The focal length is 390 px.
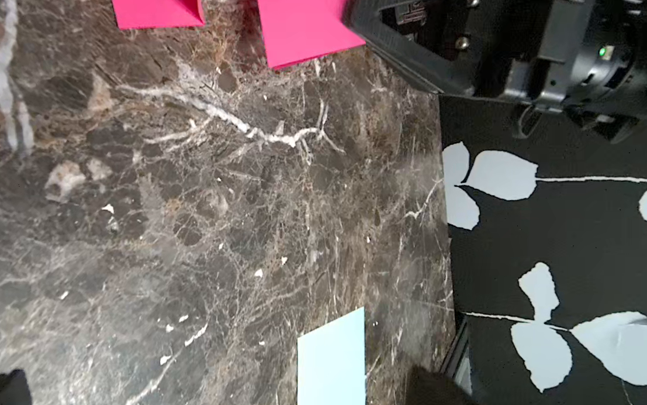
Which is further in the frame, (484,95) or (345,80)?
(345,80)

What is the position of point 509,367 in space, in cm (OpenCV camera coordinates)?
(29.4, 25.4, 78.8)

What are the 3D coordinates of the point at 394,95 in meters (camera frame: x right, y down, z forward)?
(0.075, -0.115, 0.473)

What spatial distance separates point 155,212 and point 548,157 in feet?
2.18

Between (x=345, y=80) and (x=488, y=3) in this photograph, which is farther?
(x=345, y=80)

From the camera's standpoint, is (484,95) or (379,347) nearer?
(484,95)

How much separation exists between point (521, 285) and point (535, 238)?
78 mm

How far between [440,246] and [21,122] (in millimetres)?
607

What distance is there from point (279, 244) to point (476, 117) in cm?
55.3

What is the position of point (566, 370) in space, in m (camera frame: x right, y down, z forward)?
(0.357, 0.239, 0.754)

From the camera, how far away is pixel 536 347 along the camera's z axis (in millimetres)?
764

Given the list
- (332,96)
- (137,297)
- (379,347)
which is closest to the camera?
(137,297)

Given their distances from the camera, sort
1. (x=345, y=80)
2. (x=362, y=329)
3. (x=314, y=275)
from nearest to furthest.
1. (x=314, y=275)
2. (x=345, y=80)
3. (x=362, y=329)

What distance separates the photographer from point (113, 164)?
0.15 metres

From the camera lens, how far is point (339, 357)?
1.126 ft

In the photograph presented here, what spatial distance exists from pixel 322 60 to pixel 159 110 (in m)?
0.18

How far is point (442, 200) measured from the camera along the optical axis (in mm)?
668

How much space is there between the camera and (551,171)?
698 mm

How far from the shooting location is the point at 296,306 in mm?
282

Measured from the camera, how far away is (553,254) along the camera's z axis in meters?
0.72

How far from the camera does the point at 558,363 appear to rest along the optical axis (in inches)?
29.79

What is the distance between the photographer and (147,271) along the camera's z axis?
165 mm

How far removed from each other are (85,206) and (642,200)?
731 millimetres
